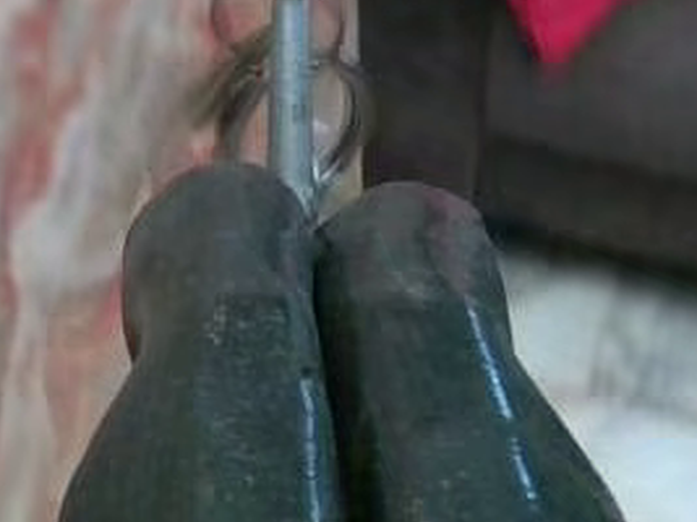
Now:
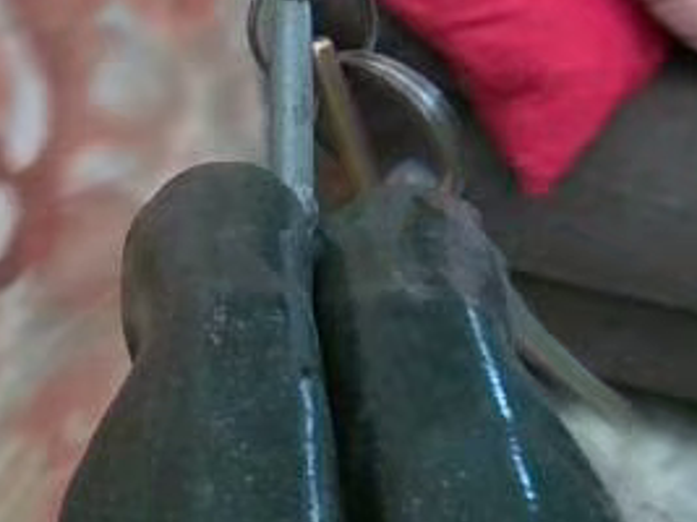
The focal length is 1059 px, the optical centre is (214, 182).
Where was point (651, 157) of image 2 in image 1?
[651, 38]
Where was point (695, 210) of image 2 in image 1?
[687, 84]
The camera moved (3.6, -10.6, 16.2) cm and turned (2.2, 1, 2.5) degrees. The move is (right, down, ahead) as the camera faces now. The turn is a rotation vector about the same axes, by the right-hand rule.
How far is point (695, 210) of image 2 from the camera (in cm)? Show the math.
In image 1: (687, 84)
Lens distortion: small
With the camera's turn undone = (687, 84) rotated by (-2.2, -1, -2.5) degrees = (660, 106)
Parallax in y = 106 − 210 = -104 px
Pixels from centre = 106 − 182 = -76 px
Depth = (focal length × move down − pixels from centre × move ahead) / parallax = (1059 × (-10.6) − (-76) × 16.2) / (-104) = (-11225.4 − (-1231.2)) / (-104) = -9994.2 / (-104) = 96.1 cm
